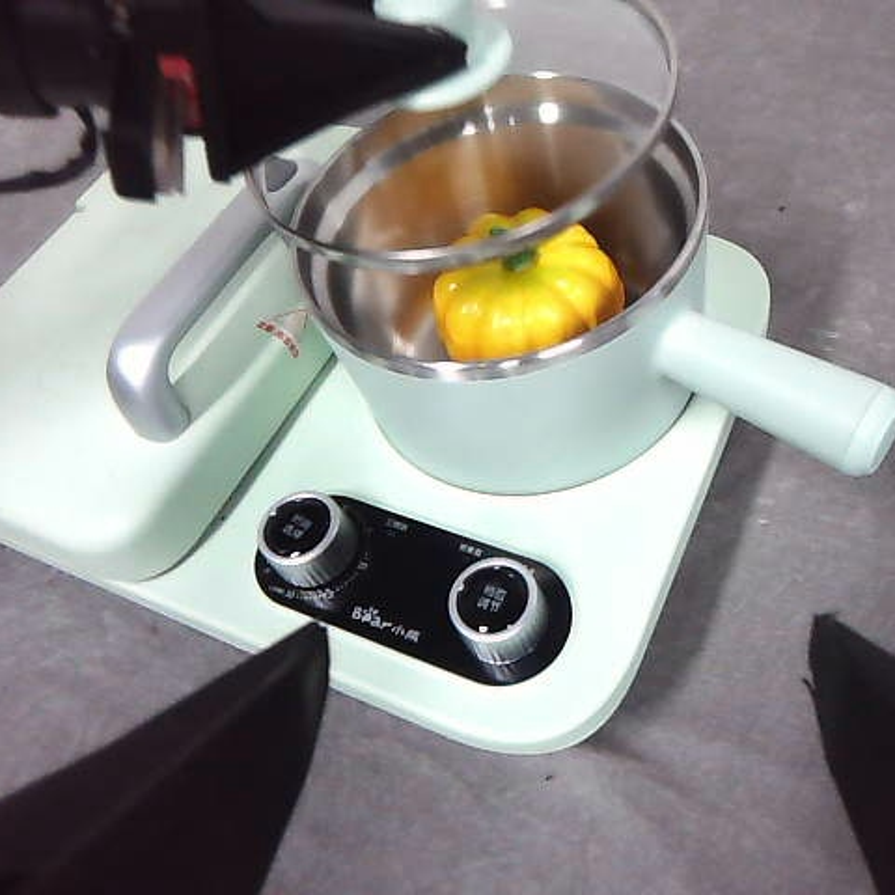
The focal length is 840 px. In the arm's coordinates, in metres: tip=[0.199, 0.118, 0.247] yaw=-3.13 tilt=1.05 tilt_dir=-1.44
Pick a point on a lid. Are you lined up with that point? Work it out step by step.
Lid: pixel (521, 88)
Where the gripper would land if it went straight down: below the picture
Error right in the picture ≈ -0.033 m
Error up in the picture ≈ 0.276 m
Picture right, in the arm's axes = (cos(yaw), sin(yaw)) = (cos(-3.13), sin(-3.13)) = (-1.000, -0.012)
Picture up, in the arm's axes = (-sin(yaw), cos(yaw)) = (0.012, -1.000)
Move = error right · picture right + error up · picture up = -0.033 · (-1.000, -0.012) + 0.276 · (0.012, -1.000) = (0.036, -0.276) m
Target = tip + move = (0.199, 0.118) + (0.036, -0.276) = (0.235, -0.158) m
Distance to move = √(0.036² + (-0.276)²) = 0.278 m
Lined up (within 0.02 m)? 0.278 ≥ 0.02, so no
